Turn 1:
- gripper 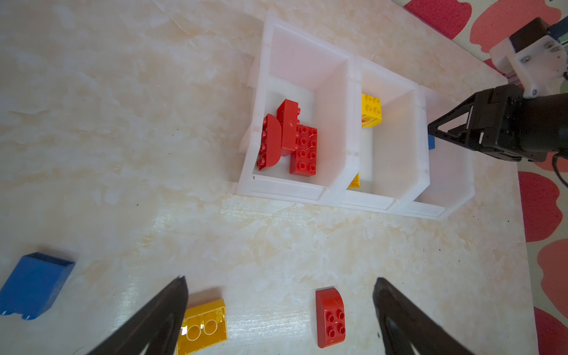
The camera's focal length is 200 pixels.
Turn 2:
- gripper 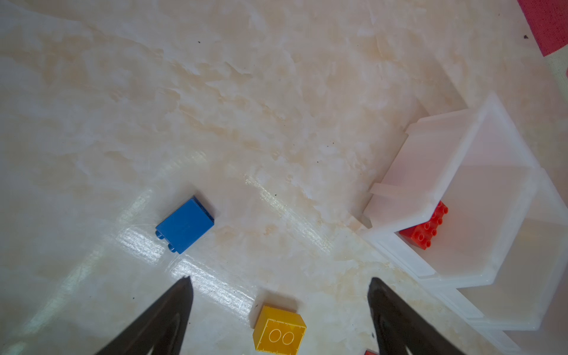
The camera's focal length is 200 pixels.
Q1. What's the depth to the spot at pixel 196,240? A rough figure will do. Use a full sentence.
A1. The z-distance from the camera to the spot at pixel 196,240 is 18 cm.

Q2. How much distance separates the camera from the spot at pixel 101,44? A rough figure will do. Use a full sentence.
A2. The spot at pixel 101,44 is at a depth of 17 cm.

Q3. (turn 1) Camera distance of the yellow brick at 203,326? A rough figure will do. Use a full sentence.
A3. The distance between the lens and the yellow brick at 203,326 is 20 cm.

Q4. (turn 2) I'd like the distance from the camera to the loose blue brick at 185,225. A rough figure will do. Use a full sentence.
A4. The camera sees the loose blue brick at 185,225 at a depth of 18 cm.

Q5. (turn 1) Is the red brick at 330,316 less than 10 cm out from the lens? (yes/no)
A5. no

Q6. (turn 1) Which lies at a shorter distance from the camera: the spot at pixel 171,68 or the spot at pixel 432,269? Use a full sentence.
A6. Of the spot at pixel 171,68 and the spot at pixel 432,269, the one in front from the camera's view is the spot at pixel 171,68.

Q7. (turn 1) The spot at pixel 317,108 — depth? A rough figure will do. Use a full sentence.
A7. The distance from the camera to the spot at pixel 317,108 is 31 cm.

